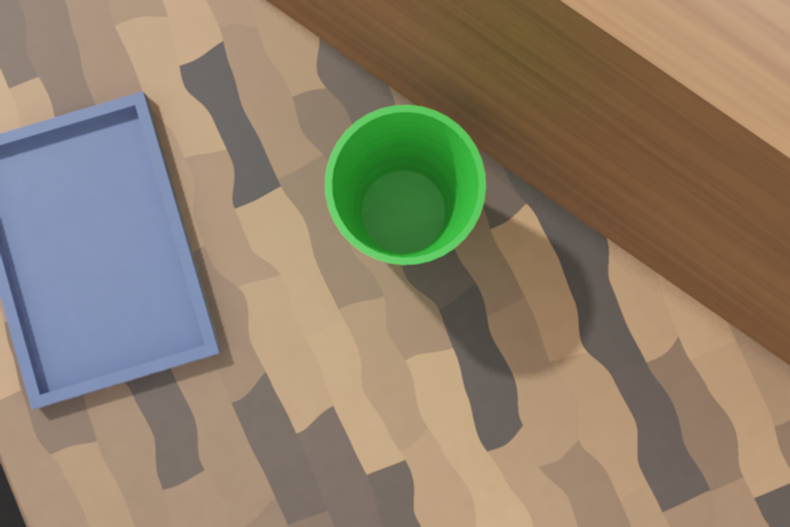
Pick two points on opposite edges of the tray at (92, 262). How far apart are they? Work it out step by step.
Physical size: about 13.9 cm
Opposite edges: (50, 118), (127, 381)
Apparent size = sqrt((127 - 50)^2 + (381 - 118)^2) = 274 px
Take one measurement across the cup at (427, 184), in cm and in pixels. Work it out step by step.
Physical size: about 6.9 cm
Opposite edges: (325, 184), (485, 184)
Apparent size = 485 - 325 = 160 px
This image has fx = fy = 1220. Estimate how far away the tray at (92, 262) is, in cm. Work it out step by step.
Depth = focal length * physical size / apparent size = 1220 * 13.9 / 274 = 61.9 cm
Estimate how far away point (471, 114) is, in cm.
57.2
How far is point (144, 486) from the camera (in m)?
0.621
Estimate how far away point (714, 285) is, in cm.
57.1
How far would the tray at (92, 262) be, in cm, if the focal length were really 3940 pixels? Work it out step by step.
Depth = focal length * physical size / apparent size = 3940 * 13.9 / 274 = 199.9 cm
